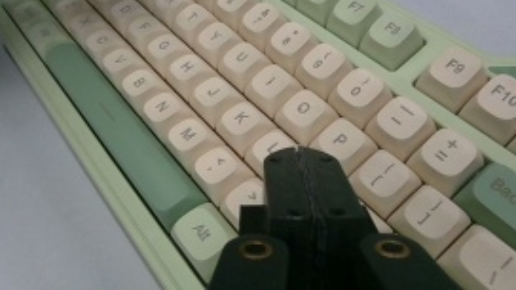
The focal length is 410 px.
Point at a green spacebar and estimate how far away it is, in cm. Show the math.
Position in the image: (171, 194)
Edge pixels: (104, 143), (137, 118)
Apparent size = √((137 - 104)² + (143 - 118)²) = 41 px
Actual size ≈ 1.6 cm
Depth = focal length × actual size / apparent size = 410 × 1.6 / 41 = 16.0 cm
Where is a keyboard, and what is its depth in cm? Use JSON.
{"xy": [215, 55], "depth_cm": 17.6}
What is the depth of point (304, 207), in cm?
7.9
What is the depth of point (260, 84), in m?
0.162
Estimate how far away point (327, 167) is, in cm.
9.6
